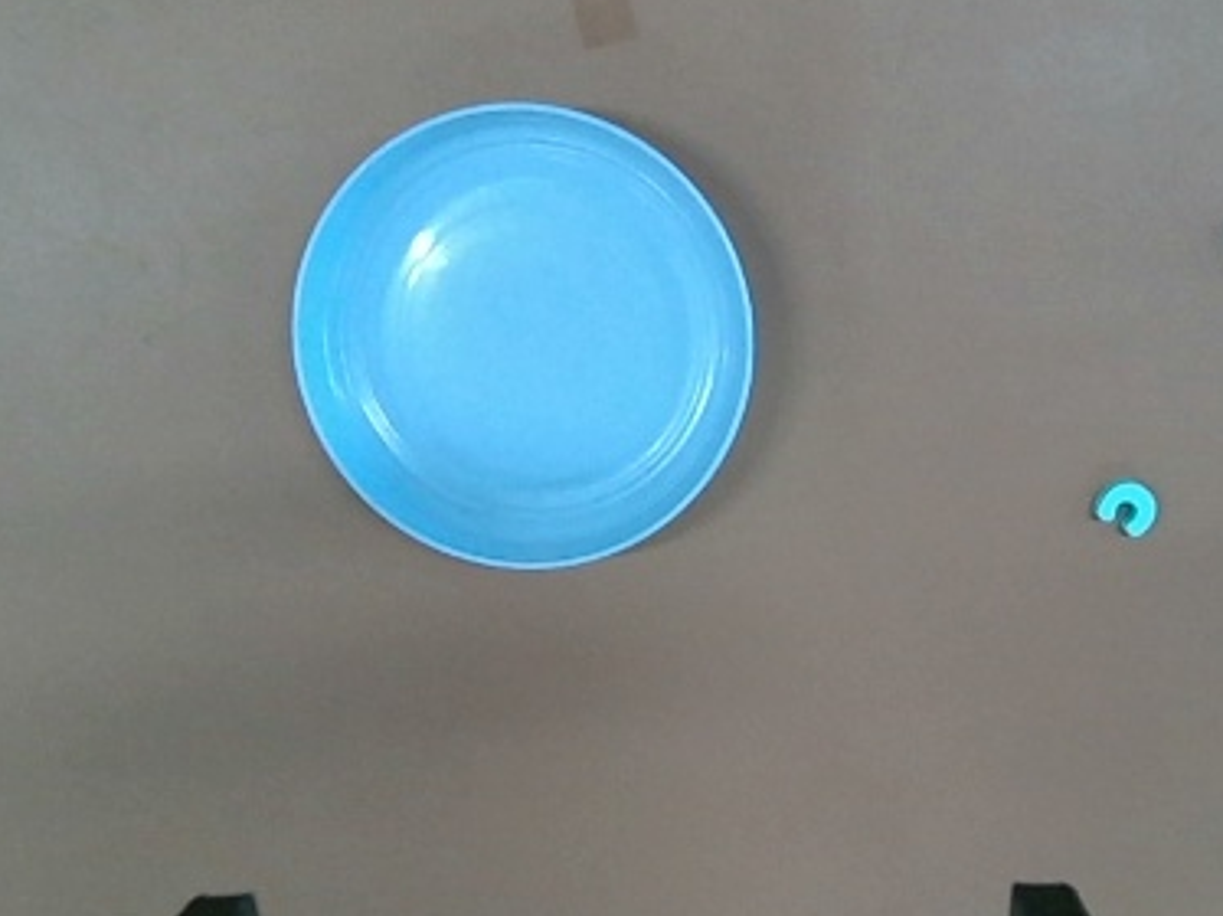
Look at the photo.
### Determine the physical width of the blue plate. Give it in cm. Round it. Reply in plain English.
The blue plate is approximately 20 centimeters in width.

### Checking: how far is the blue plate from my camera right now (cm)? Round it. Reply in plain English.
The camera is separated from the blue plate by 56 centimeters.

